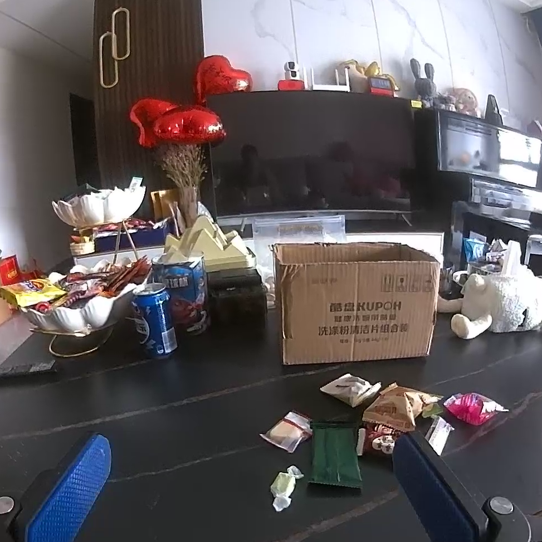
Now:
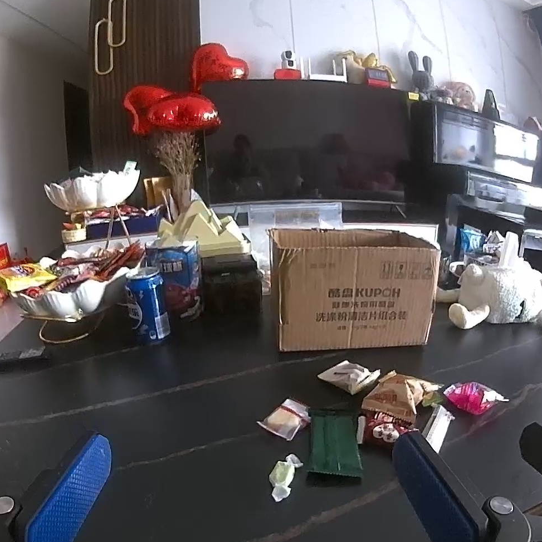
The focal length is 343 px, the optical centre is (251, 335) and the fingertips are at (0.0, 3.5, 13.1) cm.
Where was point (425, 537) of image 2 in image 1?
[426, 539]
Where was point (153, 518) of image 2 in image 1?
[158, 526]
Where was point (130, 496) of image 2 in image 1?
[136, 504]
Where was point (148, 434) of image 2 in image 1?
[154, 445]
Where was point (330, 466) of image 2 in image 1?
[330, 477]
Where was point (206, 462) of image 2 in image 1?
[211, 473]
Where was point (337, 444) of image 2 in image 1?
[337, 455]
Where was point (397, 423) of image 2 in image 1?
[396, 435]
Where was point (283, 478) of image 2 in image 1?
[284, 489]
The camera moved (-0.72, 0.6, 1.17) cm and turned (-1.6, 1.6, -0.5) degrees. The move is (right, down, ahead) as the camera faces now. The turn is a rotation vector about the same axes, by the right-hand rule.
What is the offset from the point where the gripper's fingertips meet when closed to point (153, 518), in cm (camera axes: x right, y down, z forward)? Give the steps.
Match in image 1: (158, 526)
Lens distortion: too large to triangulate
Depth by eye ~ 25.8 cm
Right of the camera ~ -8.5 cm
Down from the camera ~ 15.9 cm
Offset = (right, down, depth) - fingertips = (-8.5, 15.9, 25.8) - (0.0, 3.5, 13.1) = (-8.5, 12.4, 12.7) cm
Between the fingers? no
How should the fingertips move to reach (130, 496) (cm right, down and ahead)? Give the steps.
Match in image 1: (136, 504)
Lens distortion: too large to triangulate
Depth by eye ~ 27.9 cm
Right of the camera ~ -11.3 cm
Down from the camera ~ 14.9 cm
Offset = (right, down, depth) - fingertips = (-11.3, 14.9, 27.9) - (0.0, 3.5, 13.1) = (-11.3, 11.4, 14.8) cm
Between the fingers? no
